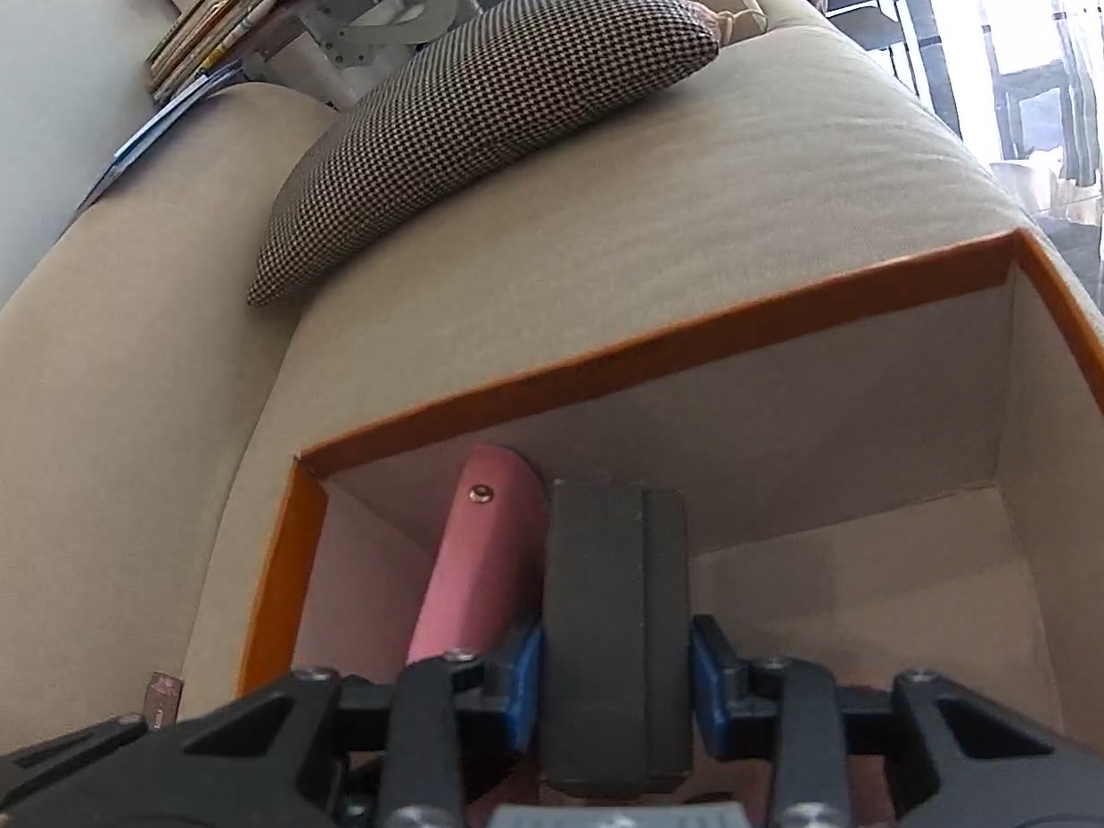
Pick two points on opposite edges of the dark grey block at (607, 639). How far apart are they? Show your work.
Actual size ≈ 2.8 cm
Endpoints: (544, 639), (689, 639)
Size in the image = 689 − 544 = 145 px
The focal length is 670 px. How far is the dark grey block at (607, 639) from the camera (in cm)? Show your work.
Distance from the camera = focal length × actual size ÷ size in the image = 670 × 2.8 ÷ 145 = 12.9 cm
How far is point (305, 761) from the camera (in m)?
0.07
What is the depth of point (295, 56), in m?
0.86
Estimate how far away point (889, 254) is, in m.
0.31
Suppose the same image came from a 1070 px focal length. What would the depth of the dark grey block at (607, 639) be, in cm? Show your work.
Distance from the camera = focal length × actual size ÷ size in the image = 1070 × 2.8 ÷ 145 = 20.7 cm
